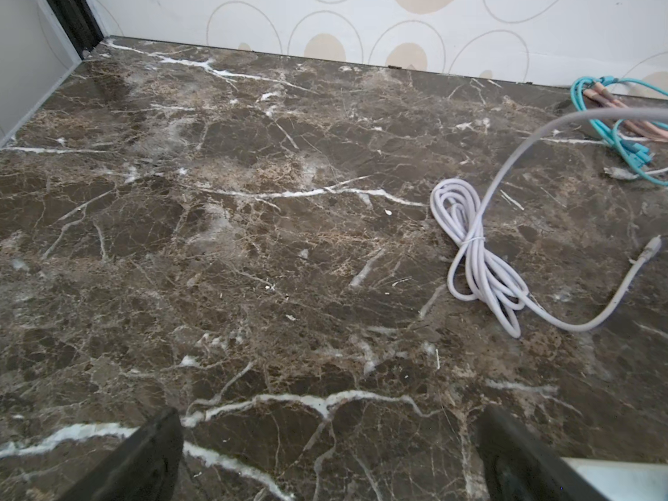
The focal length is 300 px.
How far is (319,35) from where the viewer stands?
0.399 meters

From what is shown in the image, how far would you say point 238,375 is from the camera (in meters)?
0.187

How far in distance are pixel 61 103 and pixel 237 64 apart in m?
0.188

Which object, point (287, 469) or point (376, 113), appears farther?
point (376, 113)

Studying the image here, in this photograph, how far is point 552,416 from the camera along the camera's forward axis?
0.189 metres

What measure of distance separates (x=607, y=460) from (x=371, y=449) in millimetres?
141

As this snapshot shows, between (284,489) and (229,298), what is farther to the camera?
(229,298)

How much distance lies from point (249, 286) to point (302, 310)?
0.043 metres

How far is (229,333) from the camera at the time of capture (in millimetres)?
200

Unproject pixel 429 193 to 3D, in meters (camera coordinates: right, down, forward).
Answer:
(0.088, -0.048, 0.278)

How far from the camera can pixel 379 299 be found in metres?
0.221

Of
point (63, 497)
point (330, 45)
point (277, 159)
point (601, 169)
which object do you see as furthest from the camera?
point (330, 45)

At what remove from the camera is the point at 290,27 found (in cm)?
39.4

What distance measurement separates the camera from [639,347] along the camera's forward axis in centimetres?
21.6

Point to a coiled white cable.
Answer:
[475, 255]

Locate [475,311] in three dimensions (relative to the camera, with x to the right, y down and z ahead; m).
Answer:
(0.104, 0.042, 0.222)

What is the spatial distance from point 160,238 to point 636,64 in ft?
1.963

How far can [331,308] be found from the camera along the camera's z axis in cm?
21.5
